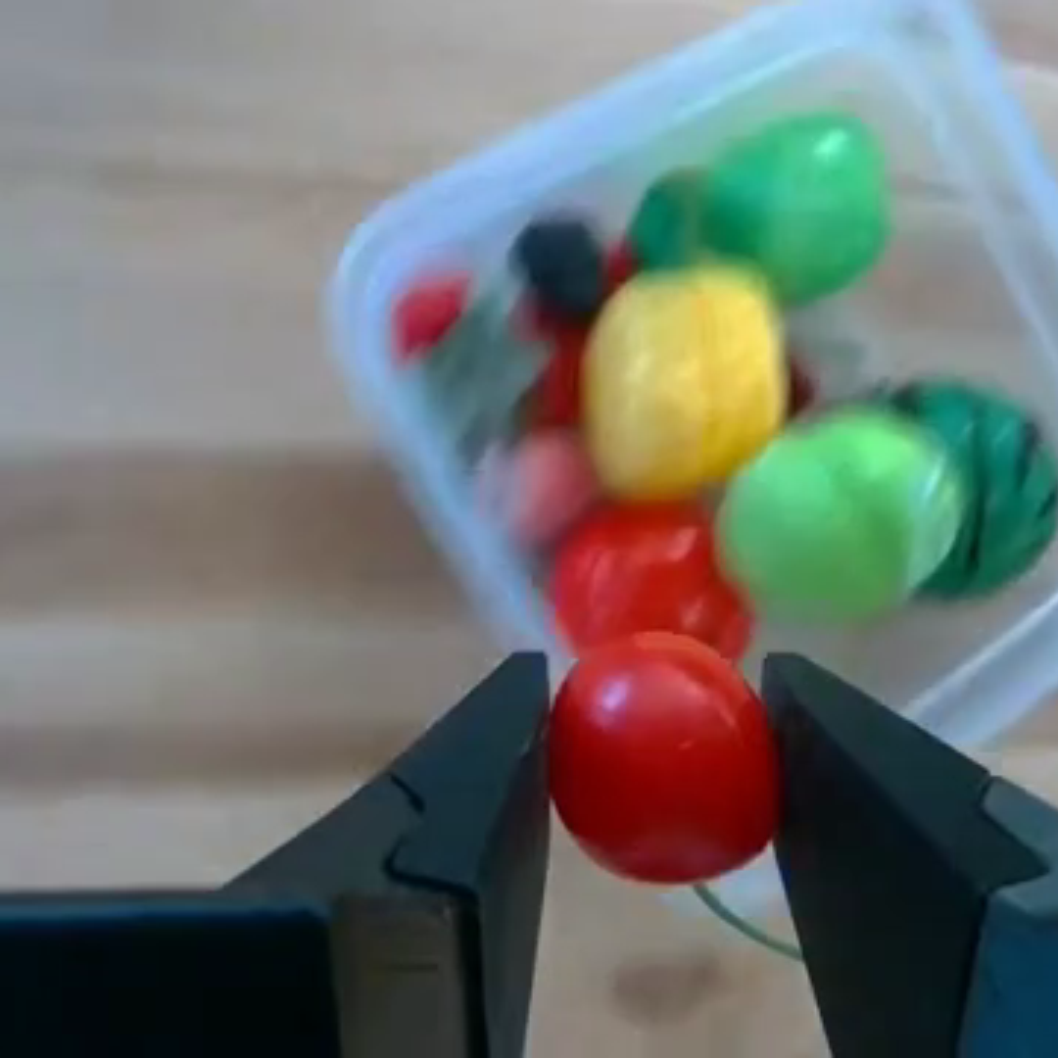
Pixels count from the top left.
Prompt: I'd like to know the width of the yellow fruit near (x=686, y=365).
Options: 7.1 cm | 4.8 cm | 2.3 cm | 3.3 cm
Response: 4.8 cm

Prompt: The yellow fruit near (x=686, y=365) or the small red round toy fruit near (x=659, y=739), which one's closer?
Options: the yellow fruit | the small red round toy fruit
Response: the small red round toy fruit

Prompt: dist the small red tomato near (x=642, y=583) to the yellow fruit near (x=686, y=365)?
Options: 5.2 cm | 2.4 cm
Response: 5.2 cm

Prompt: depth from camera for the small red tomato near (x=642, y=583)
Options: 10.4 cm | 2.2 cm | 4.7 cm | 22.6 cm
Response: 22.6 cm

